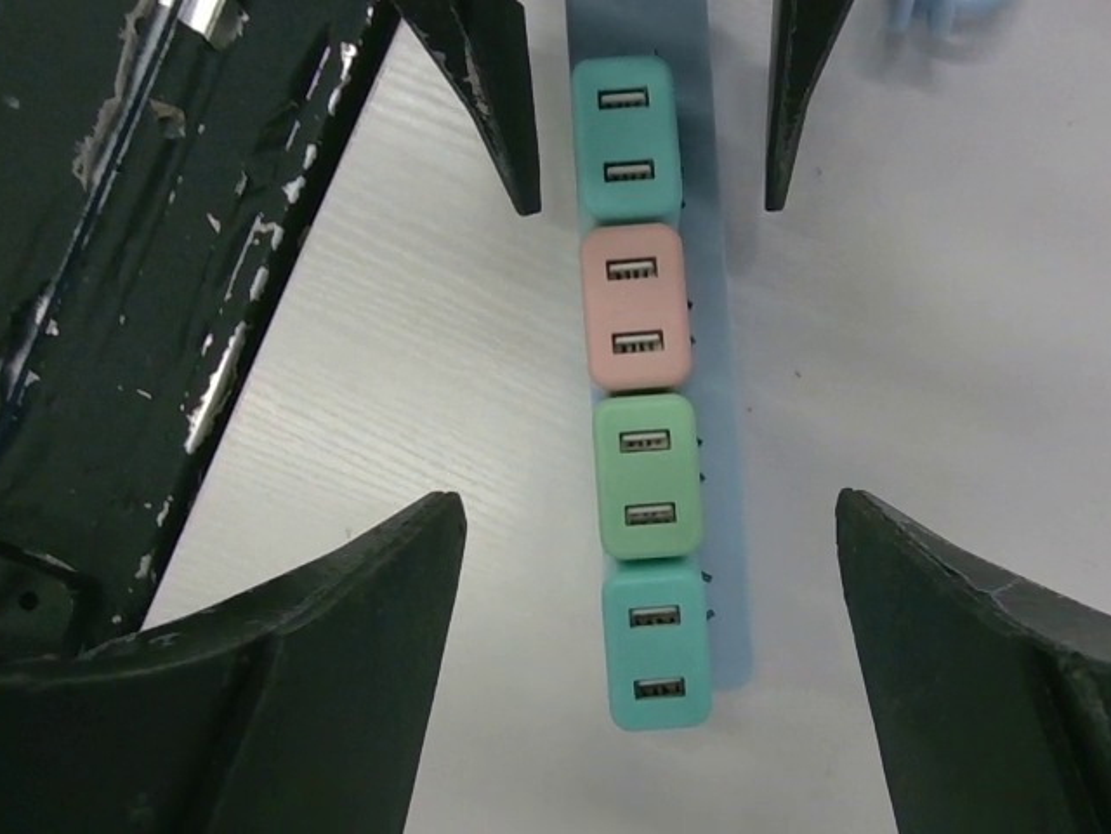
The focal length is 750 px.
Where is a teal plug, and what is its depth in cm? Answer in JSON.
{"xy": [655, 612], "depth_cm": 18.5}
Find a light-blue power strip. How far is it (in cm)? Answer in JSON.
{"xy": [676, 39], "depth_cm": 22.8}
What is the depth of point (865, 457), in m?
0.259
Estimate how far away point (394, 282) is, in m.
0.254
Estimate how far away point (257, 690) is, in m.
0.073
